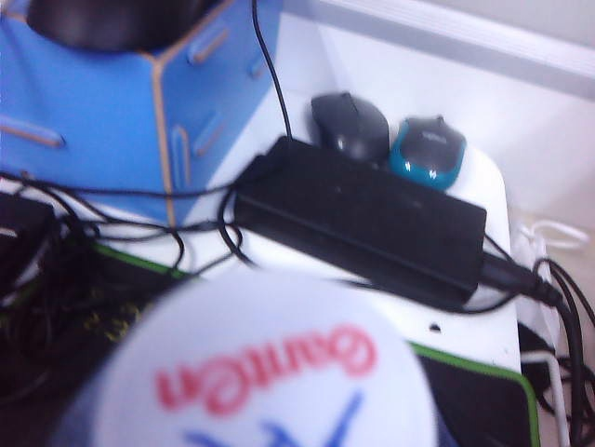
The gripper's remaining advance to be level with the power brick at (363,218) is 17.1 cm.
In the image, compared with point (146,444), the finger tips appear higher.
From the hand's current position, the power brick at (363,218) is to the right.
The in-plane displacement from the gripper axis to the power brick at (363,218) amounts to 4.4 cm right and 5.8 cm down.
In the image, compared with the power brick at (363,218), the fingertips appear lower.
